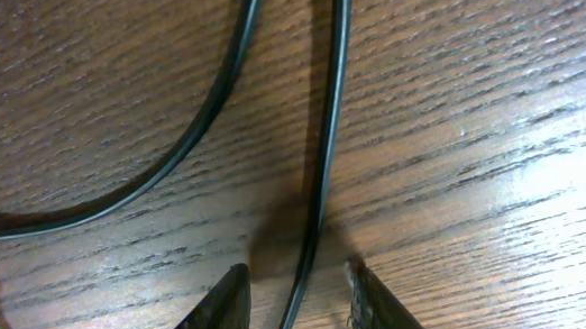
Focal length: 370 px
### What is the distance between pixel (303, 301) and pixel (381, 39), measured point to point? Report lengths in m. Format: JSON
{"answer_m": 0.071}

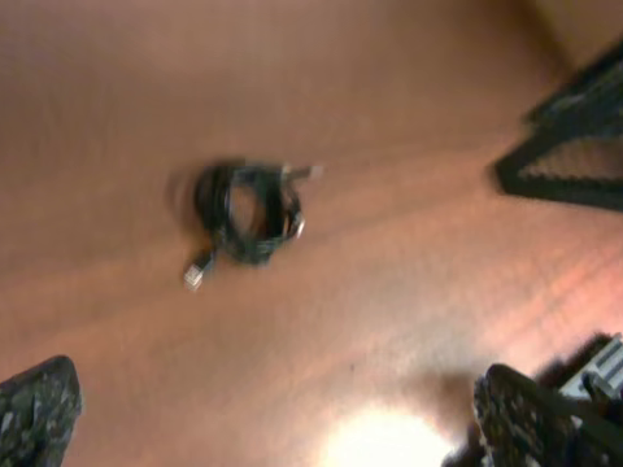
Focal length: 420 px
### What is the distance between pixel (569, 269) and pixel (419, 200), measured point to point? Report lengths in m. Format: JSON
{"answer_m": 0.277}

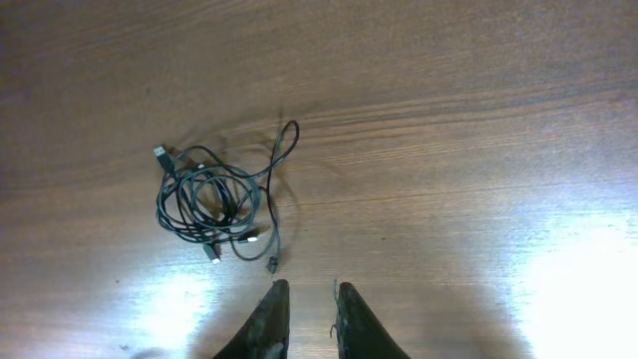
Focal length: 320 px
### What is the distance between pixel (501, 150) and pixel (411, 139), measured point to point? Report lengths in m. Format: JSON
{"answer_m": 0.090}

